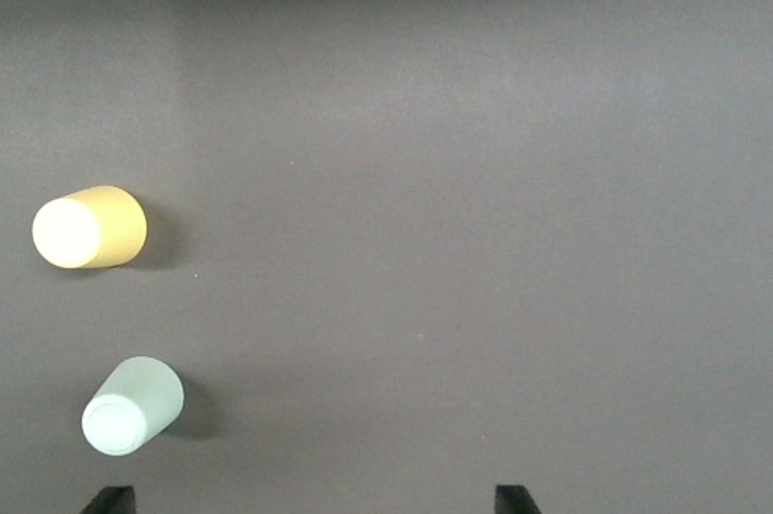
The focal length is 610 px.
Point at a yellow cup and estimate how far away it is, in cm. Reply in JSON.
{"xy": [92, 227], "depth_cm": 49.4}
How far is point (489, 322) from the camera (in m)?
0.591
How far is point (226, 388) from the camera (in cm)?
60.4
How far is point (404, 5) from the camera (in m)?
0.539
